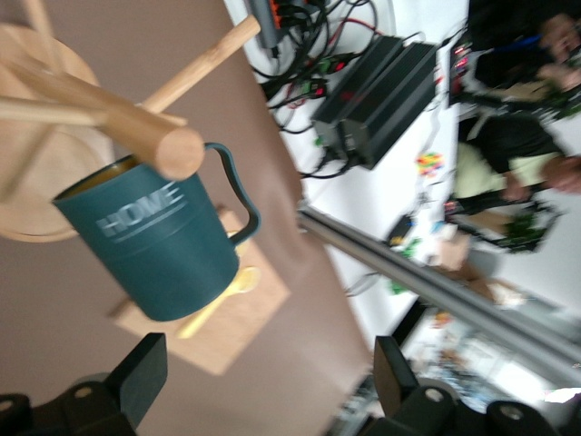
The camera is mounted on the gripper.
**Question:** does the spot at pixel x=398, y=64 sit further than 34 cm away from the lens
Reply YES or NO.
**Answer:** YES

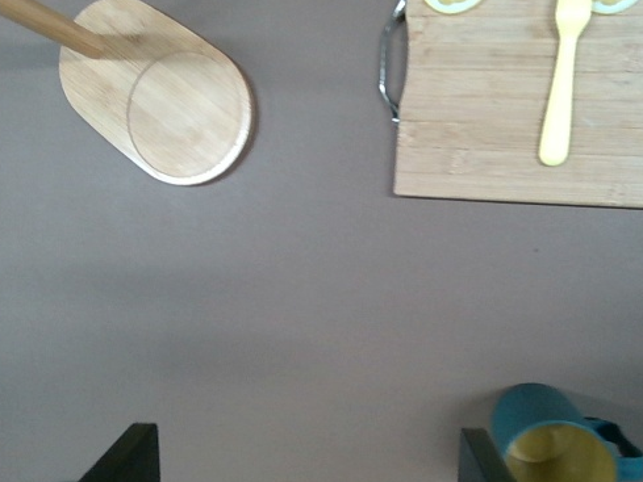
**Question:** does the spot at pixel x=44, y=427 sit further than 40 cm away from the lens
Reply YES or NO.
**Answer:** YES

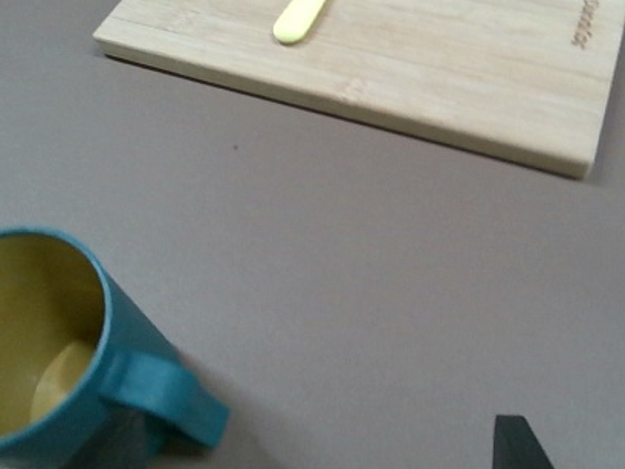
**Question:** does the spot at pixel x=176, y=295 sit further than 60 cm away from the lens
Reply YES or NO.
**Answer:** NO

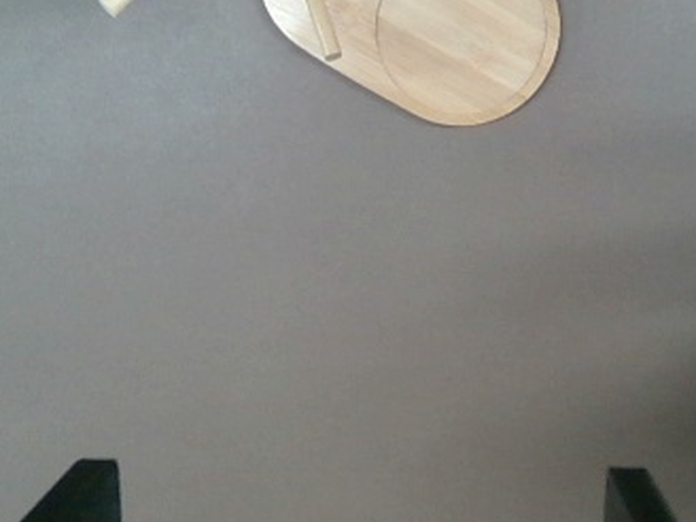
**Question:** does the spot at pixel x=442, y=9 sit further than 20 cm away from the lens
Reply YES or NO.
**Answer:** YES

